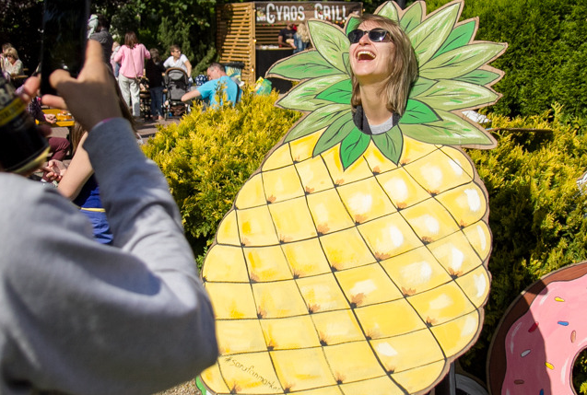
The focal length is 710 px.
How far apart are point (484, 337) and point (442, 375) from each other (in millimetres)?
960

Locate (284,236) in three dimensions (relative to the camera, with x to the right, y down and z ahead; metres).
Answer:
(-0.04, 0.16, 2.92)

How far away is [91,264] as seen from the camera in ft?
2.44

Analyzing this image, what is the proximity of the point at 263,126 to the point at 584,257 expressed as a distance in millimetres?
2059

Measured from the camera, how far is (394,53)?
2.87 meters

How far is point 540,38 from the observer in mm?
8539

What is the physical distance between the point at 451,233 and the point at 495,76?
25.9 inches

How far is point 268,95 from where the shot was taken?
210 inches

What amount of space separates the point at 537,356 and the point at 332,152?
115cm

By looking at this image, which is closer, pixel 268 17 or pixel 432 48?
pixel 432 48

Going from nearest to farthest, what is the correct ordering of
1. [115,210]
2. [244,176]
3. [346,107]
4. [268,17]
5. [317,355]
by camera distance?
1. [115,210]
2. [317,355]
3. [346,107]
4. [244,176]
5. [268,17]

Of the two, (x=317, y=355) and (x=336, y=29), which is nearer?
(x=317, y=355)

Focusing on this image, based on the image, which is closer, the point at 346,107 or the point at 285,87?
the point at 346,107

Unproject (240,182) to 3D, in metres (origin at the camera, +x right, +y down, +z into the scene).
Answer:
(-0.32, -0.09, 4.16)

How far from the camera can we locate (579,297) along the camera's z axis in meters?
3.04

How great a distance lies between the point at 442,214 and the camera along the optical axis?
2.66 m

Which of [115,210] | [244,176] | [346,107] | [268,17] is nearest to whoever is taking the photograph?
[115,210]

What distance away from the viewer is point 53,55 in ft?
3.99

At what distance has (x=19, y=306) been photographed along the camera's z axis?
70cm

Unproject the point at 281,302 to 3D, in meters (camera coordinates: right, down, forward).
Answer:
(-0.05, 0.40, 2.78)

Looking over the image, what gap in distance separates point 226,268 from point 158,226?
2020 mm

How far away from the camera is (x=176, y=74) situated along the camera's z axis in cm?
1337

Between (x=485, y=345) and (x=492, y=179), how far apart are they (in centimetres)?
75
